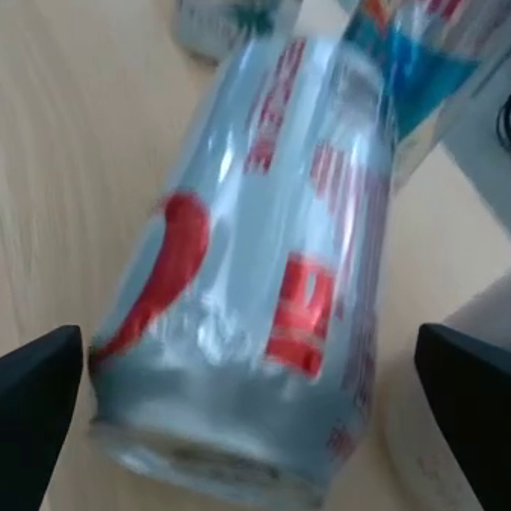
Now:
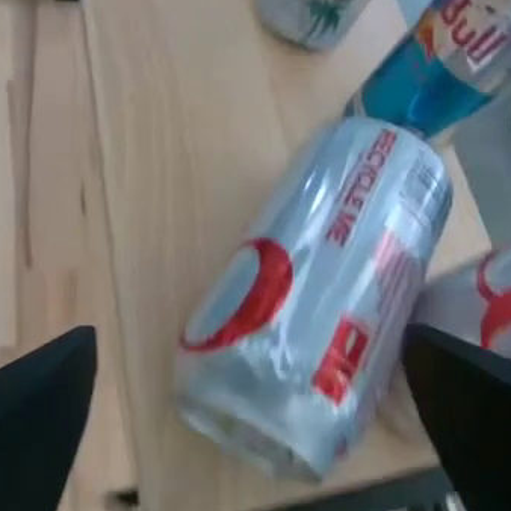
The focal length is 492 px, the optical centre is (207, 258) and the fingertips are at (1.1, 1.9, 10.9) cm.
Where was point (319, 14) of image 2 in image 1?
[248, 22]
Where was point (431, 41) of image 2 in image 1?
[381, 9]
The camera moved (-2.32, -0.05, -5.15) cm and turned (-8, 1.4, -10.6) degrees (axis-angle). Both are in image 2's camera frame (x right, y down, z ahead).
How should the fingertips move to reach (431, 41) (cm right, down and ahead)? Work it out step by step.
In image 1: (381, 9)
Lens distortion: small
Corrected for the turn = (381, 9) rotated by (8, -1.4, 10.6) degrees = (433, -42)
Disparity in y = -42 - 41 = -83 px
Pixels from centre = -42 - 258 = -300 px
Depth = (focal length * move down - pixels from centre * move ahead) / disparity = (492 * (-0.05) - (-300) * (-5.15)) / (-83) = (-24.6 - 1545) / (-83) = -1569.6 / (-83) = 18.9 cm
Right of the camera: about 8.7 cm
Down from the camera: about -8.4 cm
From the fingertips = (right, down, depth) - fingertips = (8.7, -8.4, 18.9) - (1.1, 1.9, 10.9) = (7.6, -10.3, 8.0) cm
Is that point where the fingertips would close? no
